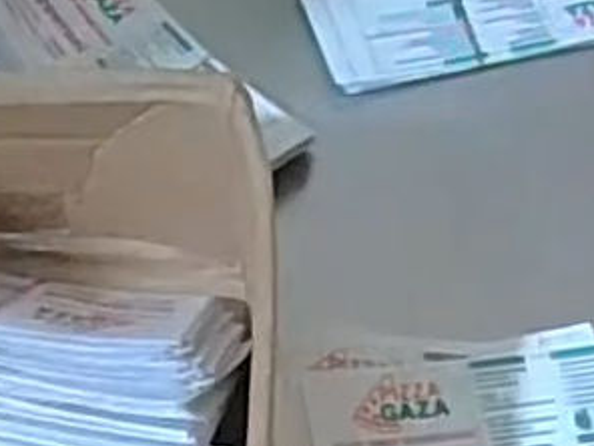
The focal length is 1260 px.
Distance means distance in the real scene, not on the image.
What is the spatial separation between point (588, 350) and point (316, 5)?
19.9 centimetres

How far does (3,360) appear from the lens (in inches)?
15.56

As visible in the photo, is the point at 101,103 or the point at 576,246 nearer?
the point at 101,103

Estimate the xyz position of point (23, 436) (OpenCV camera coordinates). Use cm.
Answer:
(-8.5, 6.6, 38.6)

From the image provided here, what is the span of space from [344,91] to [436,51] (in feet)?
0.152

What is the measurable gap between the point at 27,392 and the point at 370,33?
25.2 centimetres

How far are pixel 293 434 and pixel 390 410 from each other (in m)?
0.037

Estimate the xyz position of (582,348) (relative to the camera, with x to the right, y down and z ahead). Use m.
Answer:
(0.107, 0.047, 0.484)

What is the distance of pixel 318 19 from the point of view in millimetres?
568

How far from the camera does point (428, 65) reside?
22.09 inches

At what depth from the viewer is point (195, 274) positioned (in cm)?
47.2

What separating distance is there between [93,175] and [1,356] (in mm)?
82

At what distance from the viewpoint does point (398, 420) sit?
464mm

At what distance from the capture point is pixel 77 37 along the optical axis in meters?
0.556

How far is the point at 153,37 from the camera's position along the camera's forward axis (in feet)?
1.844

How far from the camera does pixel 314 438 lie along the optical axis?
1.494 ft

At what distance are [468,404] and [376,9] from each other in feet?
0.643

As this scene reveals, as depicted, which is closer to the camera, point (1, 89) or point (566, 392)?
point (1, 89)

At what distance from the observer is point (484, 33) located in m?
0.570

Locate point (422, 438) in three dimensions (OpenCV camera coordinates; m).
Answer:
(0.045, 0.078, 0.460)
